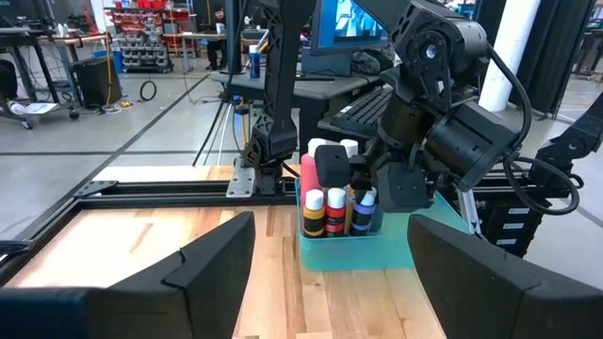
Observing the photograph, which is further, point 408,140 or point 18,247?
point 18,247

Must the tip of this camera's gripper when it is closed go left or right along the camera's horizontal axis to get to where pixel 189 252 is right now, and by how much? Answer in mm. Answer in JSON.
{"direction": "left", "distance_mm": 38}

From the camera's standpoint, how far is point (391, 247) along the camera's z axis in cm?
44.1

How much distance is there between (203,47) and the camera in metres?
5.595

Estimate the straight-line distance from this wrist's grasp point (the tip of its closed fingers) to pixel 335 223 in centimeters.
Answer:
37.2

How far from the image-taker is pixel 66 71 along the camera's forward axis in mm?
3551

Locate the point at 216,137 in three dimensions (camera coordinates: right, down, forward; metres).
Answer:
(-0.882, -0.345, 3.061)

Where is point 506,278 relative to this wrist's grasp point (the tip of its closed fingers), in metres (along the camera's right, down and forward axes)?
(0.032, 0.003, -0.047)

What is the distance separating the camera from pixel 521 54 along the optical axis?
3.672 m

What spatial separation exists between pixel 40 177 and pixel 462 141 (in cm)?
298.1

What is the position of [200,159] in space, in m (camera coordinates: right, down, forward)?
(-0.901, -0.111, 2.643)

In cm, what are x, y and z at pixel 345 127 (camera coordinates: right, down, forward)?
(10.7, -11.7, 79.7)

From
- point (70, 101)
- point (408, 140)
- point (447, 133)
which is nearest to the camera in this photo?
point (447, 133)

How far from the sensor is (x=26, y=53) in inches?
137.57

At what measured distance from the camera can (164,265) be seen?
0.068 m

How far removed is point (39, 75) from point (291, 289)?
15.405 ft

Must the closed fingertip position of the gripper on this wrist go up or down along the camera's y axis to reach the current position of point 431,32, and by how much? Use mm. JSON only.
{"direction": "up", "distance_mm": 146}

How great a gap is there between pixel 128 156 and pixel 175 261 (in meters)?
3.017

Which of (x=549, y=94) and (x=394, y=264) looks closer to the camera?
(x=394, y=264)

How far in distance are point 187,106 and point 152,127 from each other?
2.466 feet

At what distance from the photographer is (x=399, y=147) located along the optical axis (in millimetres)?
354

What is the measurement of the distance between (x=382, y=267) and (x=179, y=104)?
4.158m

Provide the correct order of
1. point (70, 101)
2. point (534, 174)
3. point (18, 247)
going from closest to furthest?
point (18, 247)
point (534, 174)
point (70, 101)

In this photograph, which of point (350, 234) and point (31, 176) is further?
point (31, 176)

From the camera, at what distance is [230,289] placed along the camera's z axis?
0.083 m

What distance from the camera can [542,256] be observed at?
1703 mm

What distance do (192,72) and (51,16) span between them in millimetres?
2457
